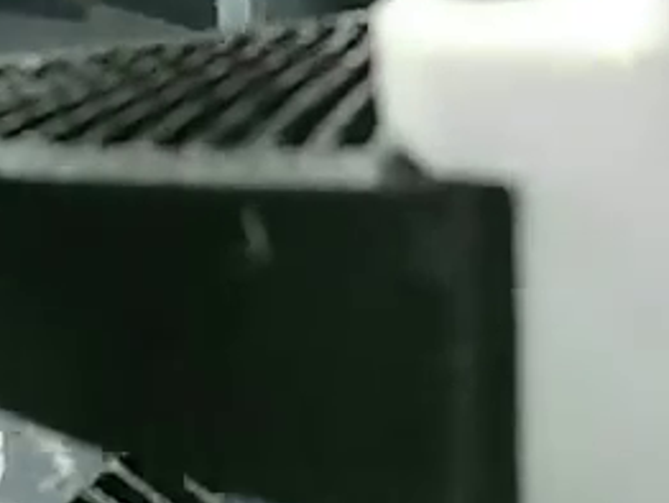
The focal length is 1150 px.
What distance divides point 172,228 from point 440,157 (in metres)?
0.017

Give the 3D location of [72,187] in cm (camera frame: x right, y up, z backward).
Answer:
(-1.5, 0.4, -6.6)

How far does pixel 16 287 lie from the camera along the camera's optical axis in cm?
7.0

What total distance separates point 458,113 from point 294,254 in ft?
0.040

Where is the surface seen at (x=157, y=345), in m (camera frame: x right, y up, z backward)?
(-0.010, -0.005, -0.067)

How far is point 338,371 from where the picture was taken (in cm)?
6.4

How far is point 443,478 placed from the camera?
65 mm

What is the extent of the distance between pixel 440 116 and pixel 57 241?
0.083 feet

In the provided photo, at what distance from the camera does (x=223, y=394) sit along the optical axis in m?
0.067

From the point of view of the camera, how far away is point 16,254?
0.228ft

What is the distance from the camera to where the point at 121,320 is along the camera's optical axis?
0.222 ft

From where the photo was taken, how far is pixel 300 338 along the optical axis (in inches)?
2.50

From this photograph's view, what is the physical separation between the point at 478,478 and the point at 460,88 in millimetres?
23

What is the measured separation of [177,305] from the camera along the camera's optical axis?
0.066 meters

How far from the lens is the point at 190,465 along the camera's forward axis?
0.071 m

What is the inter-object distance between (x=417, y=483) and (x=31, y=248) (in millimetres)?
26

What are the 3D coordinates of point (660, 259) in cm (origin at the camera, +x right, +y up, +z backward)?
(1.6, 0.0, -5.6)
